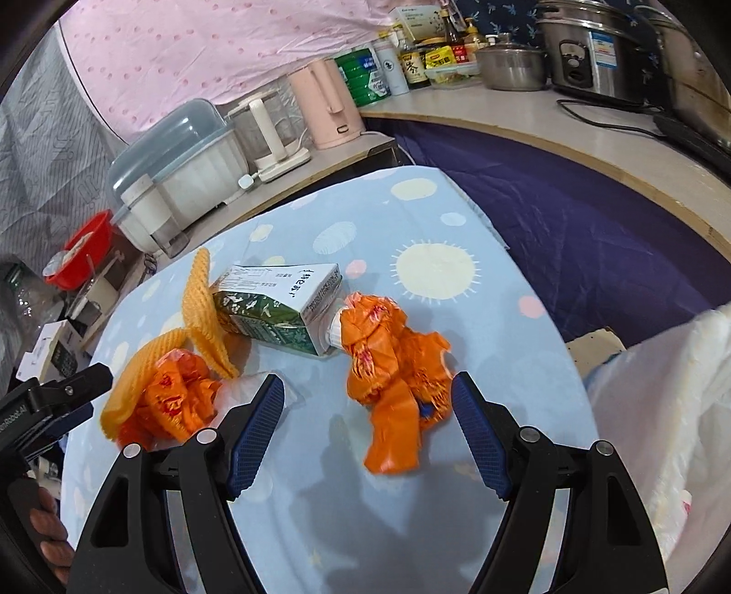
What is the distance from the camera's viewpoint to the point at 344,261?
0.245 m

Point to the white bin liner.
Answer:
(662, 411)

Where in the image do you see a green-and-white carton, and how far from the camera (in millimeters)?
(278,310), 163 millimeters

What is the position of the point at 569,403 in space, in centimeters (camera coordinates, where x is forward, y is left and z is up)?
(12.2, -11.3, -5.4)

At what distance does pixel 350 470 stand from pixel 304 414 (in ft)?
0.158

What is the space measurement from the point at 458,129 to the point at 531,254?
0.960 ft

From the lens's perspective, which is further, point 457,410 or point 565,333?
point 565,333

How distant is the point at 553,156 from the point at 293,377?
44.4 cm

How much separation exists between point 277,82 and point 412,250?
813mm

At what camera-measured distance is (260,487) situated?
0.139 m

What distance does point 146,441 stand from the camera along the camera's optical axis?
0.160m

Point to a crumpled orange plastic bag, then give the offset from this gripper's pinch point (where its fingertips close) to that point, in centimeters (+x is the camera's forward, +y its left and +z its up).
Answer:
[392,370], offset (0.3, -1.1, 0.7)

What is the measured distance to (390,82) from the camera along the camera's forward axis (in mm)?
658

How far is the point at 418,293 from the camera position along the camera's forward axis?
0.201 meters

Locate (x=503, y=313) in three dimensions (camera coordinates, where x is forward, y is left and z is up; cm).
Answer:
(17.2, -9.0, -0.4)

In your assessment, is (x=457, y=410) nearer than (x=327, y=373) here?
Yes

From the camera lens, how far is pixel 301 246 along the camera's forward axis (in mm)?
283

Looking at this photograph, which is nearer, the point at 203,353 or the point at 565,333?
the point at 203,353

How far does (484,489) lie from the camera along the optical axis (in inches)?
4.35

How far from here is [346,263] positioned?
0.242 m
